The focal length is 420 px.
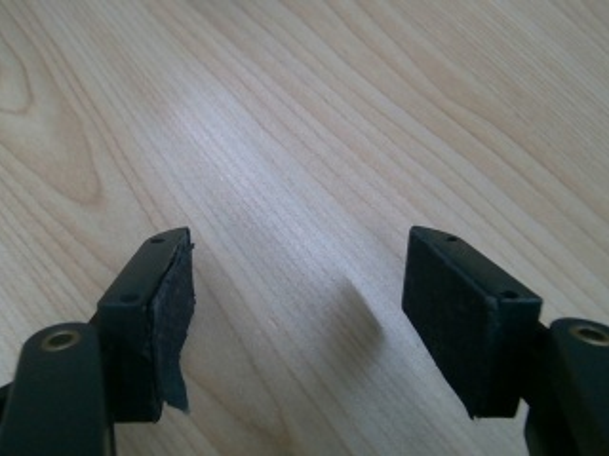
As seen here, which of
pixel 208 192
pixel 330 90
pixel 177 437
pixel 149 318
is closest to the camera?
pixel 149 318

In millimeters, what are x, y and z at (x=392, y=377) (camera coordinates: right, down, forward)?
(23, 40, 112)

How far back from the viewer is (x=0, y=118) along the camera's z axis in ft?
0.362

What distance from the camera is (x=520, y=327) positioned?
0.069 metres

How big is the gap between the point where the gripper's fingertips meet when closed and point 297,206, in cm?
1.7

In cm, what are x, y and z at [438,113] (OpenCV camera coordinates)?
(4.8, -4.1, 15.3)

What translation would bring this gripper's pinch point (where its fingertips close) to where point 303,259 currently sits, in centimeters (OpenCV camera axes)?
(0.1, 0.2, 0.6)

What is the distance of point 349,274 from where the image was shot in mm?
120

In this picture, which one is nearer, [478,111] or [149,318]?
[149,318]

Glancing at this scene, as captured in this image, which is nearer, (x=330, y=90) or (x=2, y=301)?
(x=2, y=301)

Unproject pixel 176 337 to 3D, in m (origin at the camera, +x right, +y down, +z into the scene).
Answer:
(-0.024, 0.020, 0.075)

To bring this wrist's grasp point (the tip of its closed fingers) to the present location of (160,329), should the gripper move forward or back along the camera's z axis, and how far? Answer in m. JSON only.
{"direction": "back", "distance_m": 0.046}

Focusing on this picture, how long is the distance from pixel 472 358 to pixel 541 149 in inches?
4.51

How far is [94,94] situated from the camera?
0.397ft

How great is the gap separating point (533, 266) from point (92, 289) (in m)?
0.132

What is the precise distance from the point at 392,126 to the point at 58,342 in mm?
121

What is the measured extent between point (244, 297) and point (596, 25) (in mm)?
205

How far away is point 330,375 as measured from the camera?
10.8 cm

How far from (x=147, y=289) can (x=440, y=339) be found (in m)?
0.057

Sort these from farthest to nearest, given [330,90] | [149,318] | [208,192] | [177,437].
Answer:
[330,90], [208,192], [177,437], [149,318]

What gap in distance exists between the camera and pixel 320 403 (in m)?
0.105

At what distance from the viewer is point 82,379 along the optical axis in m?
0.052

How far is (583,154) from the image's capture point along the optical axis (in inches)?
6.44

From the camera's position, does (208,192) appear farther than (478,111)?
No

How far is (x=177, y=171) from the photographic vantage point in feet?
0.388

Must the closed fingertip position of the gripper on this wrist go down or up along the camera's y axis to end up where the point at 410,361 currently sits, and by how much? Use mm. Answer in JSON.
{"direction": "down", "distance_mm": 30}

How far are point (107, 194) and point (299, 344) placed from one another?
0.219 feet
